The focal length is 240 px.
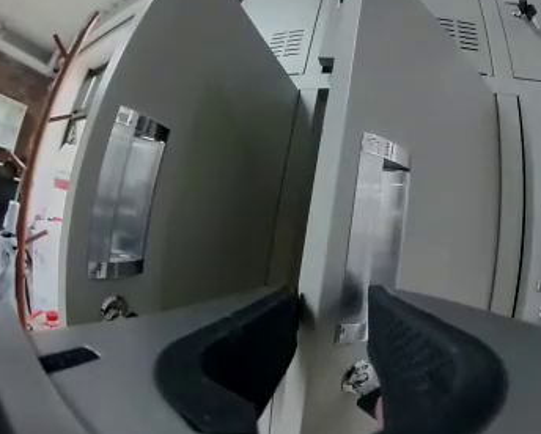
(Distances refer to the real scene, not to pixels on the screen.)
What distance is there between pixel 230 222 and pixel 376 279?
182mm

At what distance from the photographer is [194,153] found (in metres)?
0.199

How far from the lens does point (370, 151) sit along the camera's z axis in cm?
10.5

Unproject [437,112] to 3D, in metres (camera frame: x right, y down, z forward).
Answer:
(0.105, -0.065, 0.116)

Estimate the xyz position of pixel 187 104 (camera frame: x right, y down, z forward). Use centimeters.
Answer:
(-6.9, -8.6, 17.8)

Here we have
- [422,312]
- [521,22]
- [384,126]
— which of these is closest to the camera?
[422,312]

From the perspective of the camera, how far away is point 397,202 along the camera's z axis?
111 millimetres

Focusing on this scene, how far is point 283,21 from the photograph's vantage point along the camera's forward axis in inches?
14.60

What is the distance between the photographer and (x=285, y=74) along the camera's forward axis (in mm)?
295

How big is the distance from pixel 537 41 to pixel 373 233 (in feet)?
1.394

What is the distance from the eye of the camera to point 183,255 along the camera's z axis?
0.696 ft

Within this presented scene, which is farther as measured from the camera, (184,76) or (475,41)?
(475,41)

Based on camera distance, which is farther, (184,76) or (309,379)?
(184,76)

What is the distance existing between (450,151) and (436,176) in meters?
0.026

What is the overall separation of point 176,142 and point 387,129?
6.02 inches

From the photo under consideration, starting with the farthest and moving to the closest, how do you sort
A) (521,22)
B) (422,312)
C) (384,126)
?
(521,22), (384,126), (422,312)

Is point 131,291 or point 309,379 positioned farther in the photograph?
point 131,291

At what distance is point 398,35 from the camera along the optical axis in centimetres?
10.2

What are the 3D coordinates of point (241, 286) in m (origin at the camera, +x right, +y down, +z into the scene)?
(-0.037, 0.087, 0.305)

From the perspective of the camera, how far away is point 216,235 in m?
0.247

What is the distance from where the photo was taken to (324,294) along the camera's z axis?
0.107m

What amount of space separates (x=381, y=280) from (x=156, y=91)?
7.28 inches

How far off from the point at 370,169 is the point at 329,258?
47mm
